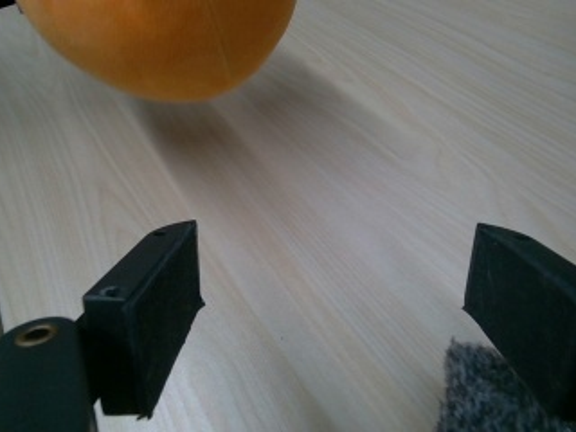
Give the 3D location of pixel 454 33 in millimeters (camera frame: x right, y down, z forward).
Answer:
(137, -151, 319)

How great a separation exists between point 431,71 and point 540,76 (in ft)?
0.245

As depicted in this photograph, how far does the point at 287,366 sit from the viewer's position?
168 millimetres

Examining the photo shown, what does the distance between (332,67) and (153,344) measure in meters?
0.278

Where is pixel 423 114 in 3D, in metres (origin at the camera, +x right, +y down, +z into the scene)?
(0.091, -0.068, 0.259)

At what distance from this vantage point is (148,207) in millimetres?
234

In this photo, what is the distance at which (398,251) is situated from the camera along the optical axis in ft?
0.646

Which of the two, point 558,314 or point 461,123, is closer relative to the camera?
point 558,314

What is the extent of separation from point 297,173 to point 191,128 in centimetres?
9.0

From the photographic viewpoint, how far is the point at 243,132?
0.268m

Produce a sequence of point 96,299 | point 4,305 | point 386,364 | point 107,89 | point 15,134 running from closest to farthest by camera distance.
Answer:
point 96,299 < point 386,364 < point 4,305 < point 15,134 < point 107,89

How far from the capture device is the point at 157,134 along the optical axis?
0.276 m

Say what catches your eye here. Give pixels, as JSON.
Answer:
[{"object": "toy", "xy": [164, 42]}]

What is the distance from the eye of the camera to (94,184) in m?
0.252

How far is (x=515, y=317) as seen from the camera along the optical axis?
3.21 inches

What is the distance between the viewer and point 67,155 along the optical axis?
0.895ft

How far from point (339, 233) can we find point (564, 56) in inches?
9.07

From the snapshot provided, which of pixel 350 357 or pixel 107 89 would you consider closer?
pixel 350 357
